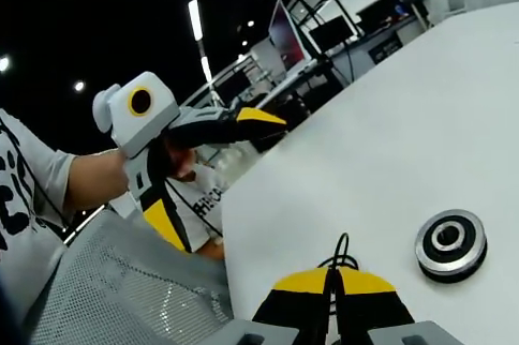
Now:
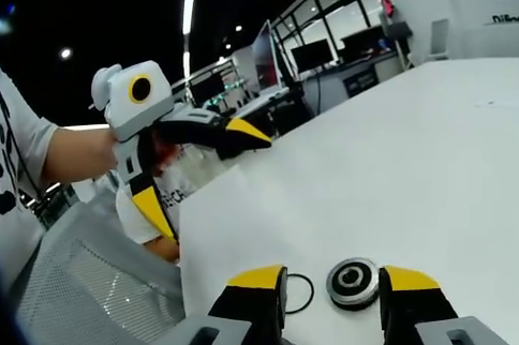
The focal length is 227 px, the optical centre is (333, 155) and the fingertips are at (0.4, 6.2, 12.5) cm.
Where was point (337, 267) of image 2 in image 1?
[428, 224]
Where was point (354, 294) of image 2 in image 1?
[454, 259]
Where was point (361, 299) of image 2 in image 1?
[466, 265]
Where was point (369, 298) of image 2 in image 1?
[475, 260]
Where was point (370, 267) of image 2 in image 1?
[472, 221]
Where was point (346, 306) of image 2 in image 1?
[445, 277]
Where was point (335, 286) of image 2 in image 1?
[427, 250]
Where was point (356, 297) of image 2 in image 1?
[458, 263]
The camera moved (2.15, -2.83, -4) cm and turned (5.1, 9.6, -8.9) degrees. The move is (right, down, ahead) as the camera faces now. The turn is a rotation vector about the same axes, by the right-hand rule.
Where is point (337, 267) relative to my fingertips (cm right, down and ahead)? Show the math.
Match in image 1: (428, 224)
Lens distortion: too large to triangulate
Estimated depth ≈ 16.6 cm
Right of the camera ≈ 0.3 cm
Down from the camera ≈ 9.0 cm
Offset = (right, down, depth) - fingertips = (0.3, 9.0, 16.6) - (0.4, 6.2, 12.5) = (-0.1, 2.8, 4.1) cm
Between the fingers? no
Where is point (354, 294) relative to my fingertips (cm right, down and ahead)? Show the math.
Match in image 1: (454, 259)
Lens distortion: too large to triangulate
Estimated depth ≈ 13.8 cm
Right of the camera ≈ 1.5 cm
Down from the camera ≈ 9.8 cm
Offset = (right, down, depth) - fingertips = (1.5, 9.8, 13.8) - (0.4, 6.2, 12.5) = (1.1, 3.6, 1.3) cm
Between the fingers? no
